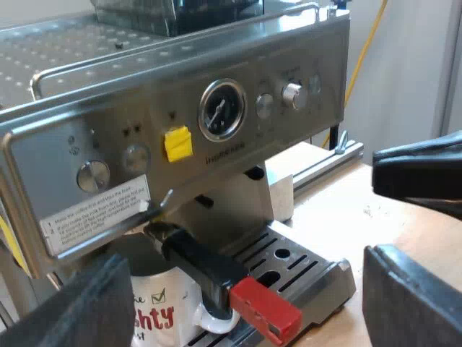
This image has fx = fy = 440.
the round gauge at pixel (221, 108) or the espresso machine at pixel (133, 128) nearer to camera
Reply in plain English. Comparing how far the round gauge at pixel (221, 108) and the espresso machine at pixel (133, 128) are from the camera, the nearer is the espresso machine.
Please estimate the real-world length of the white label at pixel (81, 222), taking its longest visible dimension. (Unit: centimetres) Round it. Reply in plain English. At full length, the white label at pixel (81, 222) measures close to 7 cm.
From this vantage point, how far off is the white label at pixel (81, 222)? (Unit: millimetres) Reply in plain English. The camera is separated from the white label at pixel (81, 222) by 265 mm.
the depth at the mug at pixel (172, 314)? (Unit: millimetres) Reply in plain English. From where the picture was taken, the mug at pixel (172, 314) is about 389 mm away.
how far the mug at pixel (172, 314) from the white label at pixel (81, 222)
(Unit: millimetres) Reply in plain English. The actual distance between the mug at pixel (172, 314) and the white label at pixel (81, 222) is close to 159 mm.
